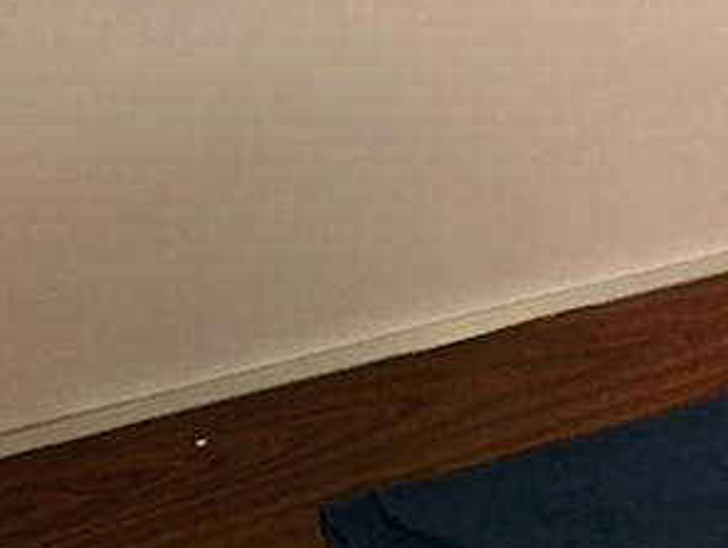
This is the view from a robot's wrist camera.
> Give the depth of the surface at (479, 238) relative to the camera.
60.2 cm
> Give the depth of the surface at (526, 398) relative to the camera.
56.7 cm
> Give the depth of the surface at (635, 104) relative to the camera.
56.0 cm
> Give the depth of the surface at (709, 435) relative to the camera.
51.8 cm
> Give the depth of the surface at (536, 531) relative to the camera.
47.8 cm
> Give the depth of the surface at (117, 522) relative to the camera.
52.2 cm
